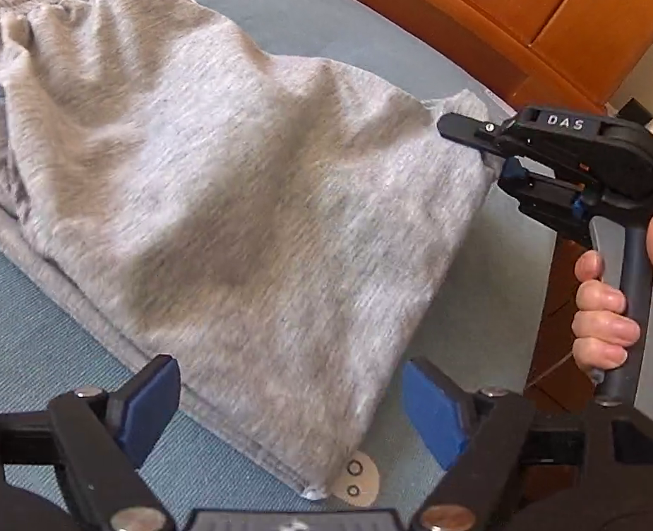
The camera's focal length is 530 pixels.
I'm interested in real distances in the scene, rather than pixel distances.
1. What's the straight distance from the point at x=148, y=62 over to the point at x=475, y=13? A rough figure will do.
About 16 inches apart.
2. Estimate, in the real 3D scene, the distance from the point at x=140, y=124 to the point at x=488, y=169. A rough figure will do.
About 8 inches.
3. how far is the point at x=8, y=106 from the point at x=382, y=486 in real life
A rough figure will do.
Close to 10 inches.
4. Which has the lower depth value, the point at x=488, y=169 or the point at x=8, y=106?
The point at x=8, y=106, I think.
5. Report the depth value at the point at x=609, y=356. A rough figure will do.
Close to 9 inches.
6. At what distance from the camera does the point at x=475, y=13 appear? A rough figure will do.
Maybe 21 inches.
